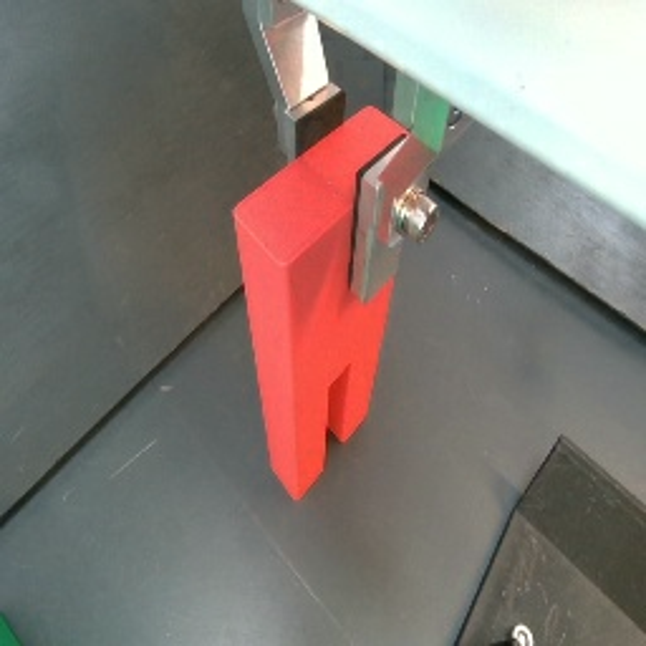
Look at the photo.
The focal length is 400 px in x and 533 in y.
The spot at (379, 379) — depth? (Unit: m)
0.267
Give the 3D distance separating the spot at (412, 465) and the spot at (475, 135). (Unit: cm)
21.9
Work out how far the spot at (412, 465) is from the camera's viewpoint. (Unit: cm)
24.1
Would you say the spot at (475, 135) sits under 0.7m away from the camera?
Yes.
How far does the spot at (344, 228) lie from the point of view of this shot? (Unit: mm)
134
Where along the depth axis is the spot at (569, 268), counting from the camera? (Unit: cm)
30.0
